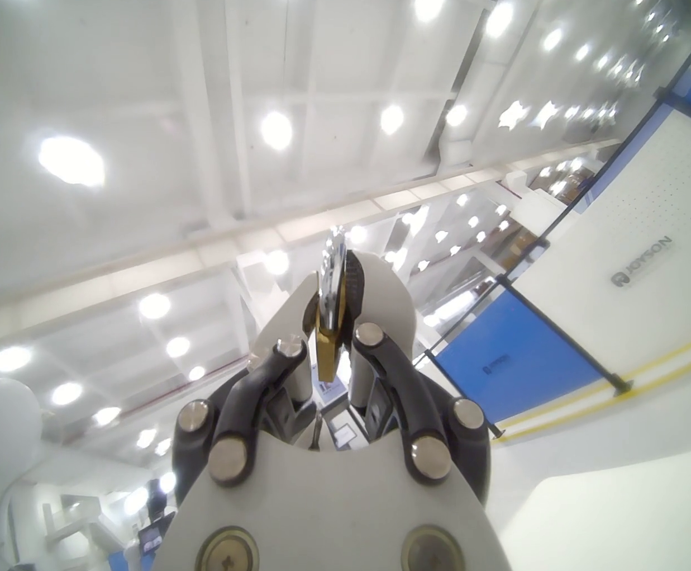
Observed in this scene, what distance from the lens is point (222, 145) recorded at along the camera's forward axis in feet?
11.662

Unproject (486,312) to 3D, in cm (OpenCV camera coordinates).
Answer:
(136.2, 26.8, 262.5)

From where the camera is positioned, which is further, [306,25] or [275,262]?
[275,262]

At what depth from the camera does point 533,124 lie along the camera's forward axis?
611.0 cm

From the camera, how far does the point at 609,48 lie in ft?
18.217

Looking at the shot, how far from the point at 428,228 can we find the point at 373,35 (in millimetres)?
3753

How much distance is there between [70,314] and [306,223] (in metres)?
3.350

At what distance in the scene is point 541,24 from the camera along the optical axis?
4.439m

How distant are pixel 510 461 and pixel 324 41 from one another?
520.0cm

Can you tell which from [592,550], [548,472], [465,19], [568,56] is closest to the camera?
[592,550]

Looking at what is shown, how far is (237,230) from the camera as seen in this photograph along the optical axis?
416.7 centimetres

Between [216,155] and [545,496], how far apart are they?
4.369 metres

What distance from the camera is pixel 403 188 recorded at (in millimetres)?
5286

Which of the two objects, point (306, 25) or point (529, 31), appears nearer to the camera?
point (306, 25)

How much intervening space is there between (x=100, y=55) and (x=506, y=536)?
4.460 metres

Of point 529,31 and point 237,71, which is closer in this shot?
point 237,71

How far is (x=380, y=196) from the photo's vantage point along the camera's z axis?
16.618ft

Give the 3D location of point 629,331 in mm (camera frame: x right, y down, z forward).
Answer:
(1930, 318, 1747)

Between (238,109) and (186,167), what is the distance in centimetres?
104.7

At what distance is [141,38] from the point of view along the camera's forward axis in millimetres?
2520

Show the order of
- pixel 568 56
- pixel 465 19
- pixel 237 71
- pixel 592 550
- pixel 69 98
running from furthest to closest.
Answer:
1. pixel 568 56
2. pixel 465 19
3. pixel 237 71
4. pixel 69 98
5. pixel 592 550

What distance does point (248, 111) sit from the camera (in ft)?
11.257

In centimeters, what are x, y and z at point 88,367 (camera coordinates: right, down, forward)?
(-409.9, 131.3, 400.7)
